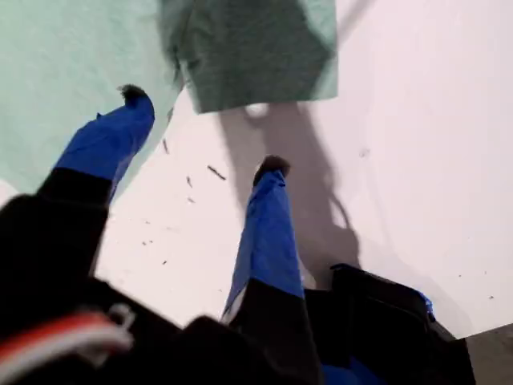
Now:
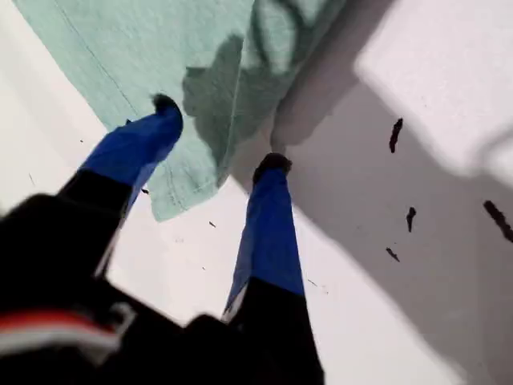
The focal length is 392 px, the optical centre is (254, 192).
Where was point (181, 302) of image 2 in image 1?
[104, 254]
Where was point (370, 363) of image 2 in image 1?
[206, 235]
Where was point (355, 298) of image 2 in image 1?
[179, 199]
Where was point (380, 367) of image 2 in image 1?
[211, 235]
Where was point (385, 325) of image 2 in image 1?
[199, 208]
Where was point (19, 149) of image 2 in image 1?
out of view
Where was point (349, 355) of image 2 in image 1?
[195, 236]
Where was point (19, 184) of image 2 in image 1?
out of view
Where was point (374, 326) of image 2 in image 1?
[196, 211]
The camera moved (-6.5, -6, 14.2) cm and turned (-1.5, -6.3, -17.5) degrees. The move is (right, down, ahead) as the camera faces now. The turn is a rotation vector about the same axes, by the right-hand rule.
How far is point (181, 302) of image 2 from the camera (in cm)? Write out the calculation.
Match in image 1: (104, 254)
Lens distortion: small
With the camera's turn undone = (104, 254) rotated by (1.5, 6.3, 17.5) degrees = (142, 202)
Parallax in y = 202 − 302 = -100 px
Pixels from centre = 202 − 192 = 10 px
Depth = (focal length × move down − pixels from centre × move ahead) ÷ parallax = (392 × (-6) − 10 × 14.2) ÷ (-100) = (-2352 − 142) ÷ (-100) = -2494 ÷ (-100) = 24.9 cm
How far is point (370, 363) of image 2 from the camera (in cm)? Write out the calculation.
Match in image 1: (206, 235)
Lens distortion: small
With the camera's turn undone = (206, 235) rotated by (1.5, 6.3, 17.5) degrees = (240, 215)
Parallax in y = 215 − 363 = -148 px
Pixels from centre = 215 − 192 = 23 px
Depth = (focal length × move down − pixels from centre × move ahead) ÷ parallax = (392 × (-6) − 23 × 14.2) ÷ (-148) = (-2352 − 326.6) ÷ (-148) = -2678.6 ÷ (-148) = 18.1 cm
